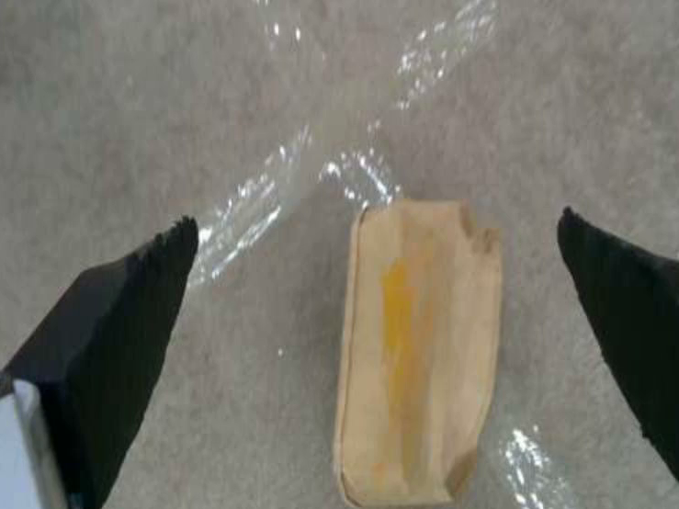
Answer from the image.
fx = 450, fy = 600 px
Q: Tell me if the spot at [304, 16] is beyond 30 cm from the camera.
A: yes
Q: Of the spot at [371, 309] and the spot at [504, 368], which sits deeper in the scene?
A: The more distant is the spot at [504, 368].
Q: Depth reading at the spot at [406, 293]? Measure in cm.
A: 31 cm or so.
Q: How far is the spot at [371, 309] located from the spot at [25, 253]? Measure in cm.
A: Somewhere around 33 cm.
